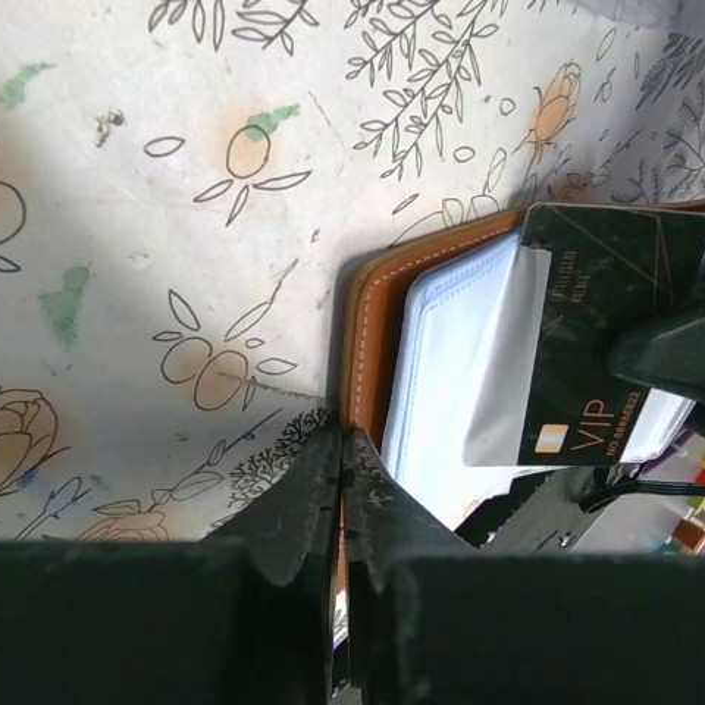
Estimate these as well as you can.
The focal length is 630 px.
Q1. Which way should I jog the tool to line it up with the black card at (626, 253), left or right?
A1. right

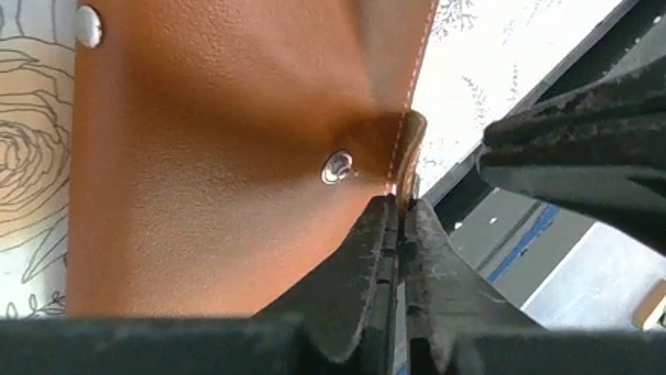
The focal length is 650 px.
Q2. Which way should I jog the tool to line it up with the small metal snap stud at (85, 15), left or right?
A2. left

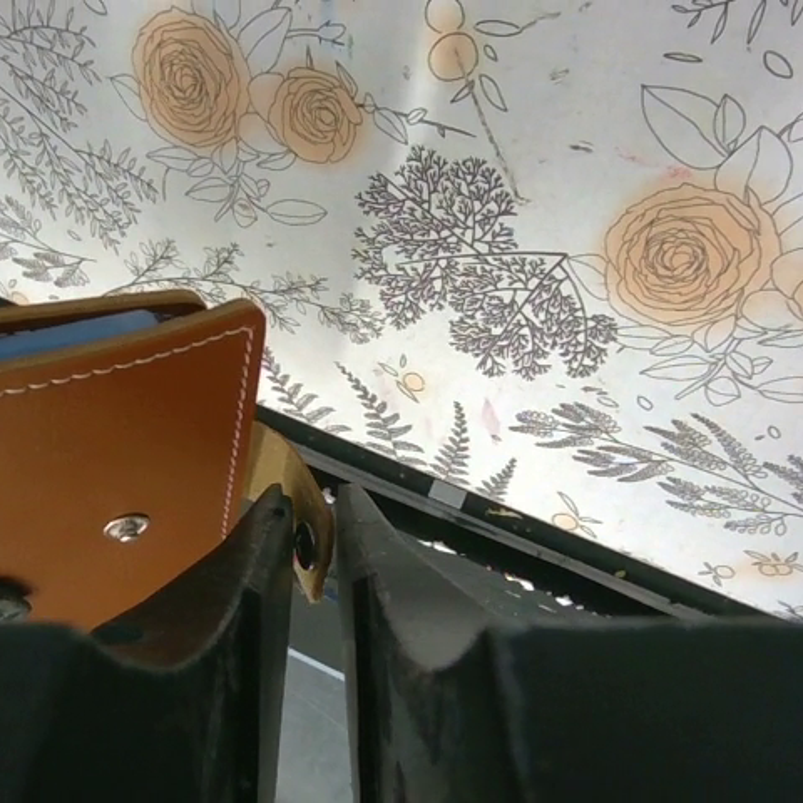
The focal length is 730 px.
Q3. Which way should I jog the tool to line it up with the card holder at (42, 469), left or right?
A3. left

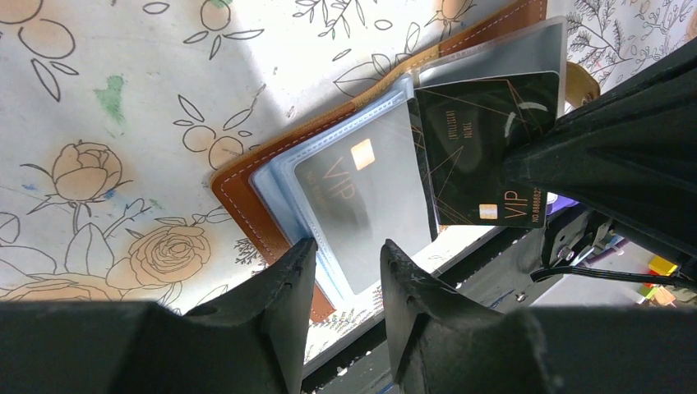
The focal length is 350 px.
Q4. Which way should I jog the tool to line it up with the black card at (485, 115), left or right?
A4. right

